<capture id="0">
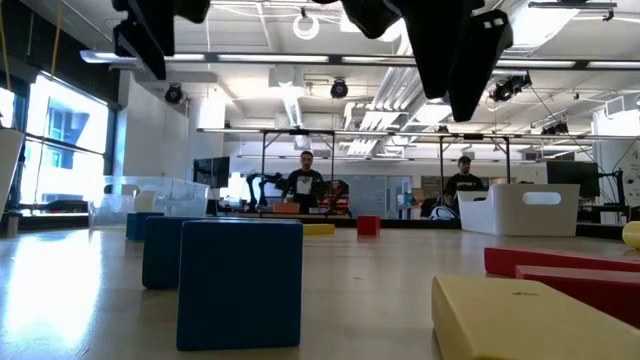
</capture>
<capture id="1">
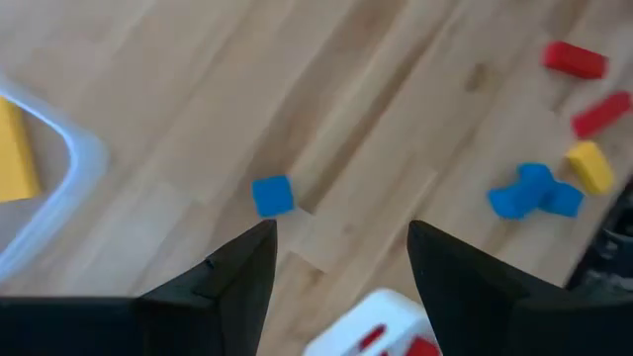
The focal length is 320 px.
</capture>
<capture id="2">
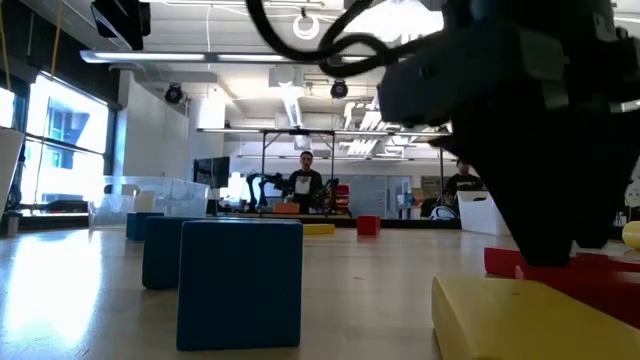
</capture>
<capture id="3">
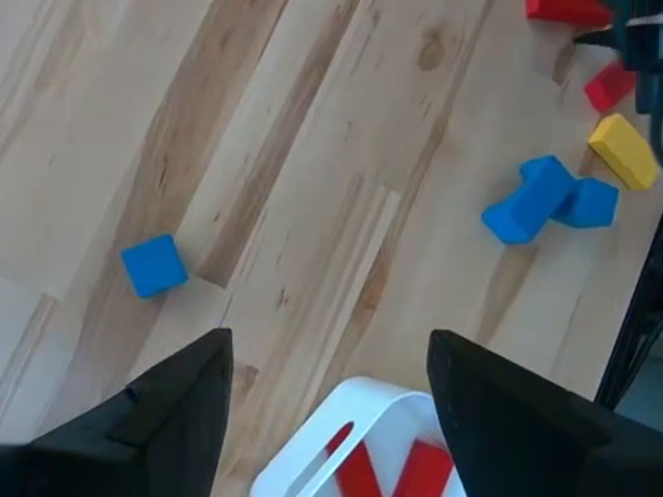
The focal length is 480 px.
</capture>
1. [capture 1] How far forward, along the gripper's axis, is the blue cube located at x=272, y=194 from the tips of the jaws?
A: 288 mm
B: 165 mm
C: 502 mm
B
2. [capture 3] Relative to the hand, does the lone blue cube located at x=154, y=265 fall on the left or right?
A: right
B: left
B
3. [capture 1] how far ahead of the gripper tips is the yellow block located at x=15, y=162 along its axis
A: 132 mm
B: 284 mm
A
